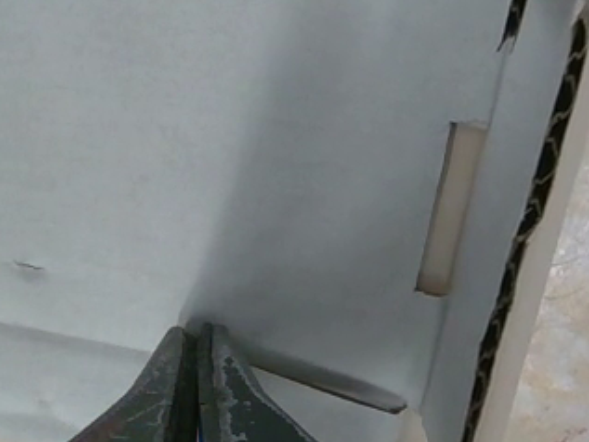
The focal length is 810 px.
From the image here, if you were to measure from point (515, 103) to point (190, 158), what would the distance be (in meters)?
0.053

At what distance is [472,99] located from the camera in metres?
0.129

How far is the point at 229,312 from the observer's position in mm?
144

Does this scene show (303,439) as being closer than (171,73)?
Yes

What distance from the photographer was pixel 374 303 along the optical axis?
140mm

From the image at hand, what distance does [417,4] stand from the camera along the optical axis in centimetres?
12.6

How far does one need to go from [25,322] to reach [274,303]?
4.8 cm

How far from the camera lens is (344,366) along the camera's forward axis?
144 millimetres

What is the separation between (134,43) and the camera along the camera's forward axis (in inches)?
5.19

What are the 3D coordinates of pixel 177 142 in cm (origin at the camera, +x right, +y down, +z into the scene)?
(-2.0, -1.3, 13.6)

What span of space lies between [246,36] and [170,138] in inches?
0.85

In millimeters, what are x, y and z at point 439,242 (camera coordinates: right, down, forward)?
(24, 4, 136)

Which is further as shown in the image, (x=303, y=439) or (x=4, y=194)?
(x=4, y=194)

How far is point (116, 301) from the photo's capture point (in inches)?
5.74

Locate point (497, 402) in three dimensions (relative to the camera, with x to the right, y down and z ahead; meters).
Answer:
(0.034, 0.031, 0.139)

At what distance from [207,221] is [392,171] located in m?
0.033

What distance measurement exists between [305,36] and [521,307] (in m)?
0.056

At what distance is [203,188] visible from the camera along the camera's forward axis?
13.8cm

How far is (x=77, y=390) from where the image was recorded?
0.152 meters

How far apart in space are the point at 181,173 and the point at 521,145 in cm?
5.5
